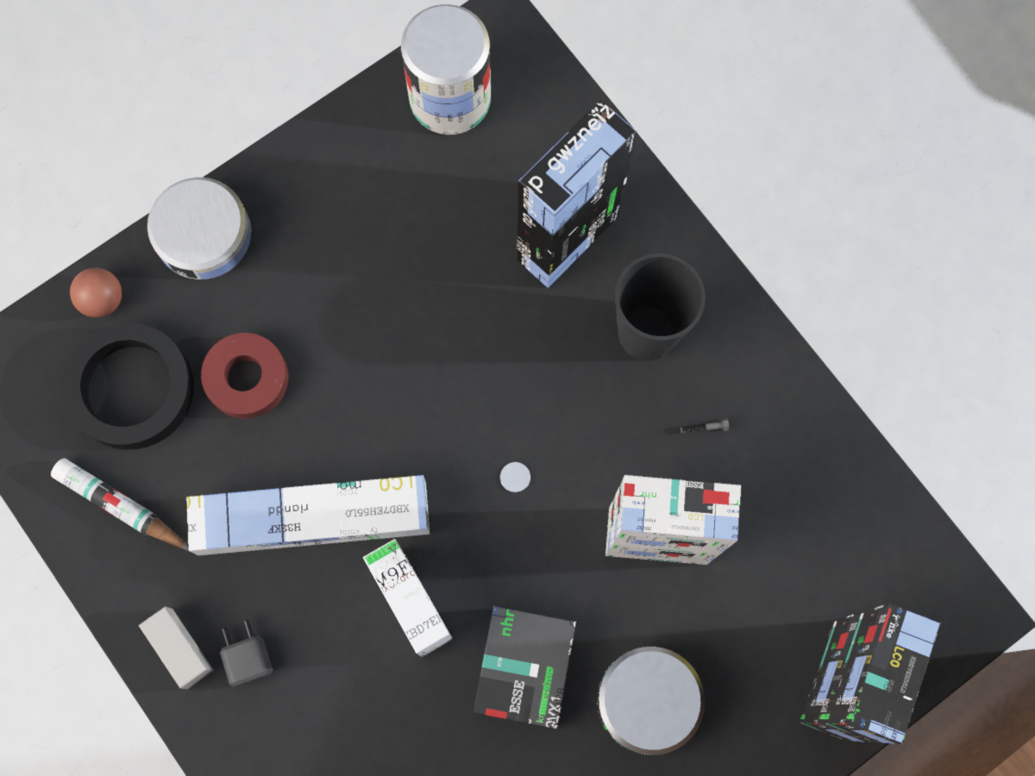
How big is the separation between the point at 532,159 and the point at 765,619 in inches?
17.83

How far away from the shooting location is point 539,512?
3.920 ft

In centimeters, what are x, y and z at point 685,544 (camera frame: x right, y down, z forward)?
(12.8, 11.9, 107.1)

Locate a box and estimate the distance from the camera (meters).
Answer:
[407, 598], 1.105 meters

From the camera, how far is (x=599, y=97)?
4.209 feet

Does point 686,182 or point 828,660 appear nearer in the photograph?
point 828,660

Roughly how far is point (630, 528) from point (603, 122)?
1.018ft

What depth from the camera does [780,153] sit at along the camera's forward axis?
223.2 cm

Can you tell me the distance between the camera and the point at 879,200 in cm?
221.5

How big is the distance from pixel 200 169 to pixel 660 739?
4.613ft

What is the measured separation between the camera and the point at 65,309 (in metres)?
1.233

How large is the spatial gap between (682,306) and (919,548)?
287 millimetres

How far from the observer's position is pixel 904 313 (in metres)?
2.172

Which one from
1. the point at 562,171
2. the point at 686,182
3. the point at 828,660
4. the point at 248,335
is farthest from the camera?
the point at 686,182

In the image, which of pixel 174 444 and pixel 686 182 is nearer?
pixel 174 444

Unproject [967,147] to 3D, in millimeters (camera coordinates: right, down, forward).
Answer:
(715, -382, 2236)

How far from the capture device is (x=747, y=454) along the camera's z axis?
1.207 m

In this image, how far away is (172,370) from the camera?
1.196 metres
